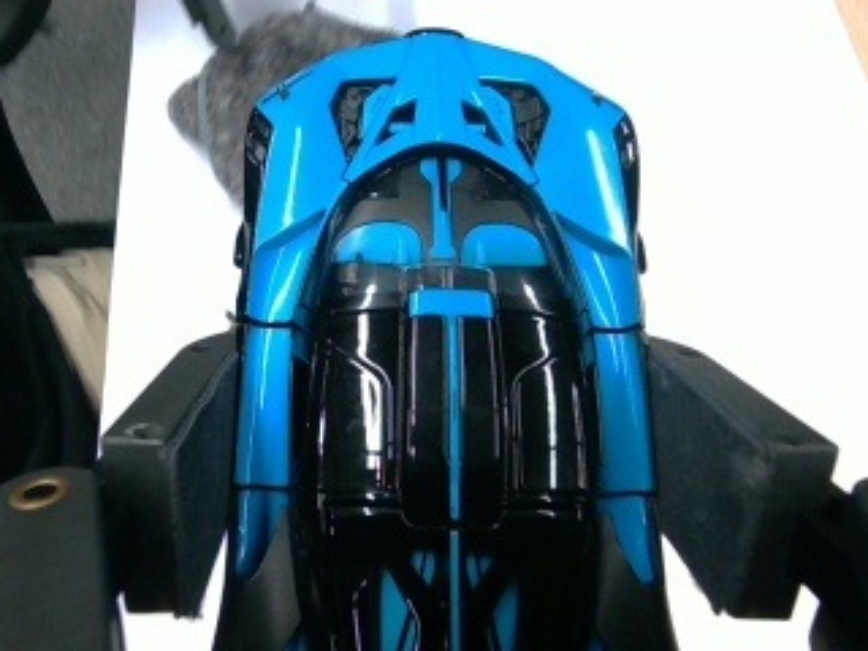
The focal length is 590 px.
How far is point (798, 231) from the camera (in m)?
0.37
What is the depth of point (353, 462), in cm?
7.3
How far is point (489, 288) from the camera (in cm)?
7.5
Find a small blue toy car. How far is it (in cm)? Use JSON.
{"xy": [446, 478], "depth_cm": 7.1}
